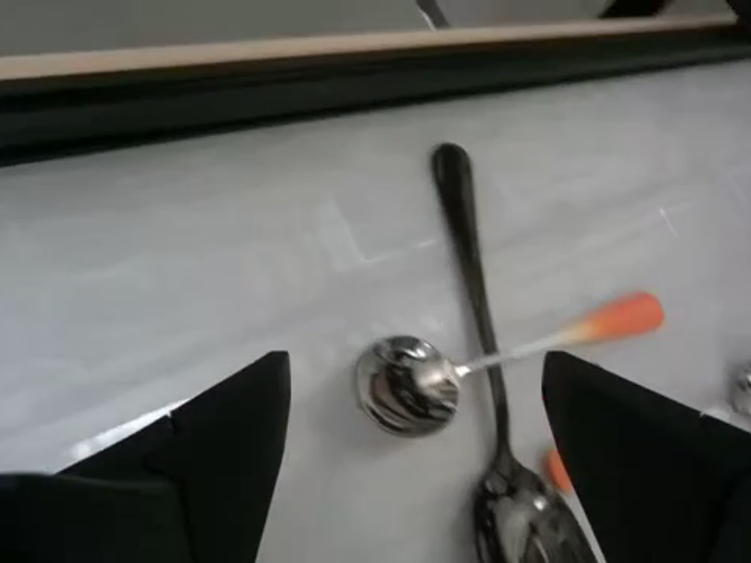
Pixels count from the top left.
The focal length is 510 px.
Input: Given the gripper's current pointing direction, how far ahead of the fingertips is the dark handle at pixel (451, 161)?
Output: 13.3 centimeters.
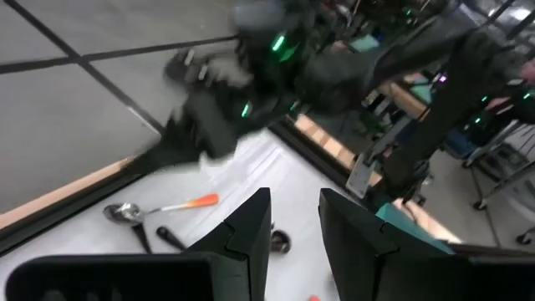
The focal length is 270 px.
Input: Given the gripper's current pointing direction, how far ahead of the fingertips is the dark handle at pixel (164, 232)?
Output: 20.7 centimeters.
